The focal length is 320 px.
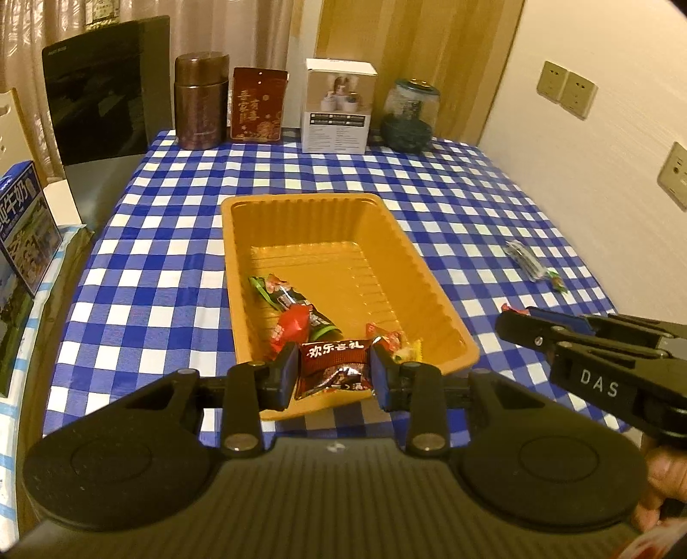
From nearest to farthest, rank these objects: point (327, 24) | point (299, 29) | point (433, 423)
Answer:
point (433, 423)
point (327, 24)
point (299, 29)

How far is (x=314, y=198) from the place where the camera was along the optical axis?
16.01 inches

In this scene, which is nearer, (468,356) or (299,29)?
(468,356)

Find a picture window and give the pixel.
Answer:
(339,108)

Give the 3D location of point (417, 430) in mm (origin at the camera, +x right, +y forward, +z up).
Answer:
(19, 65, -36)

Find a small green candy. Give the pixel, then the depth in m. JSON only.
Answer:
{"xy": [558, 282], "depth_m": 0.443}

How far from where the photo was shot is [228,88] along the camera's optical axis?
539mm

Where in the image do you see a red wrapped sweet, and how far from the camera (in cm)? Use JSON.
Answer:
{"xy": [292, 327], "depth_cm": 28.4}

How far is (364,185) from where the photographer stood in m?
0.564

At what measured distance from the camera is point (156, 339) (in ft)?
0.961

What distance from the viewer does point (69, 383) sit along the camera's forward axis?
231 mm

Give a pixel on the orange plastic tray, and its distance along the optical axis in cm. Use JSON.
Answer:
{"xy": [301, 207], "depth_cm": 40.4}

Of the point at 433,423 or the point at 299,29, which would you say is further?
the point at 299,29

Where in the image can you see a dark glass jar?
(410, 116)

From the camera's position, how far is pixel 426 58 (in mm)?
624

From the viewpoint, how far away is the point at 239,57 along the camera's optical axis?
3.913ft

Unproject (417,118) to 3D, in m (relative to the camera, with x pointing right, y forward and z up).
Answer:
(0.180, 0.622, 0.332)

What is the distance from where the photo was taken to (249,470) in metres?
0.051

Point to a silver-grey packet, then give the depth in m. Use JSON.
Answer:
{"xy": [524, 258], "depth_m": 0.458}

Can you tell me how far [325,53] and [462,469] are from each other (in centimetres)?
74.6

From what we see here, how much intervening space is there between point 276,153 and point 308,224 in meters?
0.268

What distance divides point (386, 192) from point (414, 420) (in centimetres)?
52.7

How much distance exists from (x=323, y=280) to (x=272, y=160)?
1.023 ft
